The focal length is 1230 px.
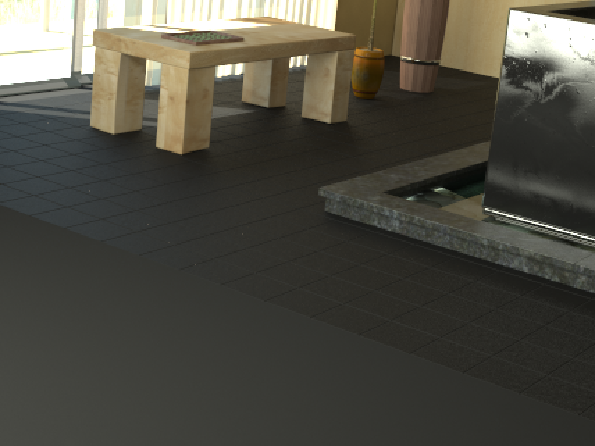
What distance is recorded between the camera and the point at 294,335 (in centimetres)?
316

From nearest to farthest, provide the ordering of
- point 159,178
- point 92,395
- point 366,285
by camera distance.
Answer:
1. point 92,395
2. point 366,285
3. point 159,178

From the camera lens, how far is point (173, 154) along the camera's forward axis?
15.6ft

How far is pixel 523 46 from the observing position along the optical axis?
13.4 ft

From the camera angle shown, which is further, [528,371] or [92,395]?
[528,371]

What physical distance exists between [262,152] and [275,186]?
498mm

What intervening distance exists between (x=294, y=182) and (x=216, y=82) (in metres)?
1.79

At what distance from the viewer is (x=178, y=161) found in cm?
466

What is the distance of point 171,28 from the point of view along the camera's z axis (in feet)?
16.9

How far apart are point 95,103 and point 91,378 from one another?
2355 millimetres

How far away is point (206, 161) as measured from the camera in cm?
470

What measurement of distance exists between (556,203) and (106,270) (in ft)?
5.08

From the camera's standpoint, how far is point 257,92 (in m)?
5.73

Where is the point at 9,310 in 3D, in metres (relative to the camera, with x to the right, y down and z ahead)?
(-0.72, 0.22, 3.14)

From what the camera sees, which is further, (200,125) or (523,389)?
(200,125)

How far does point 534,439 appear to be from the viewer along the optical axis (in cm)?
271

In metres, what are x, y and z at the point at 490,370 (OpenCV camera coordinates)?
(0.48, 0.36, 3.05)

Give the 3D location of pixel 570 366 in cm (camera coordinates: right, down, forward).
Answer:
(69, 36, 312)

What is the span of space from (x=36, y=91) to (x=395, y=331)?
287 cm

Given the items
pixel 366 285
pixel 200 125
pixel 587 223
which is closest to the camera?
pixel 366 285

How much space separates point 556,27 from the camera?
13.1 ft

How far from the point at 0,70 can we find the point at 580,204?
2.66 metres

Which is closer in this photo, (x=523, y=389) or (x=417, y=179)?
(x=523, y=389)
